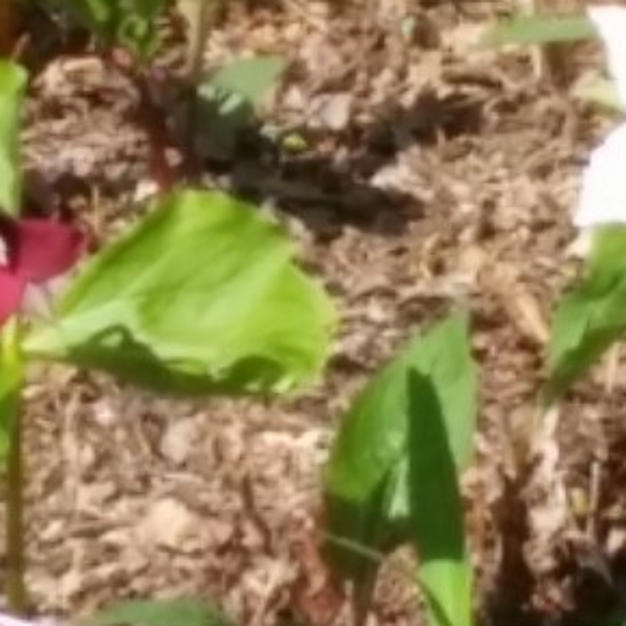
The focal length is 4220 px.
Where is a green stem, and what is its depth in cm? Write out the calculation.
Pixel: (16, 486)
Edges: (14, 322), (18, 614)
Span in the image = sqrt((18 - 14)^2 + (614 - 322)^2) = 292 px
True span: about 10.2 cm
Distance from the camera = focal length * true span / span in the image = 4220 * 10.2 / 292 = 147.4 cm
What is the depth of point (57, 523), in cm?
173.5
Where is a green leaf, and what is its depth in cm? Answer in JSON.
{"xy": [443, 551], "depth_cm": 146.0}
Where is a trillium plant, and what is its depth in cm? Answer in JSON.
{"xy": [18, 275], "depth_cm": 139.9}
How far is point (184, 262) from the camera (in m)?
1.422
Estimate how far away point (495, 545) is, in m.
1.697
